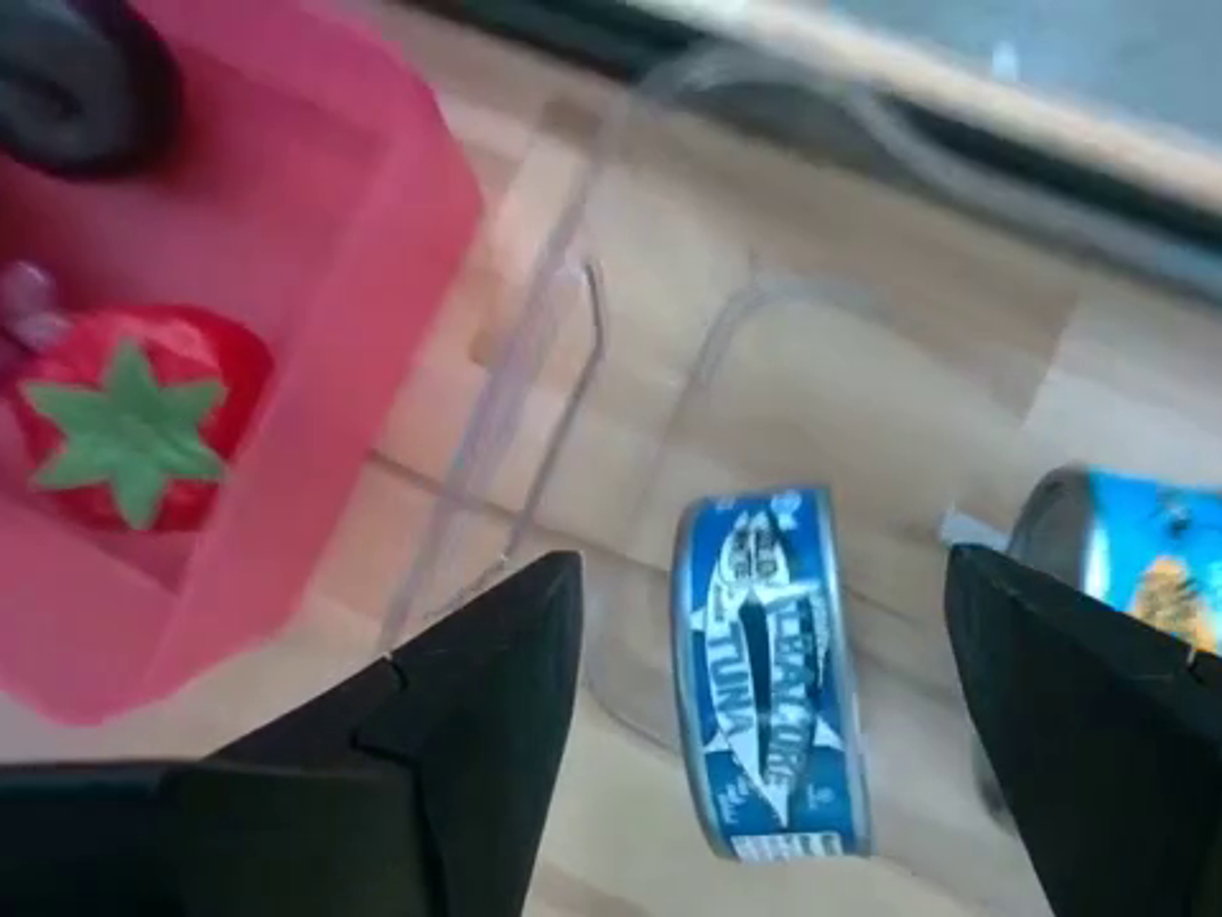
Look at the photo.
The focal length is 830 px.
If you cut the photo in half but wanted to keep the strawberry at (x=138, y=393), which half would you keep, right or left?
Left

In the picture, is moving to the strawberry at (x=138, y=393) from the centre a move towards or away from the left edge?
Towards

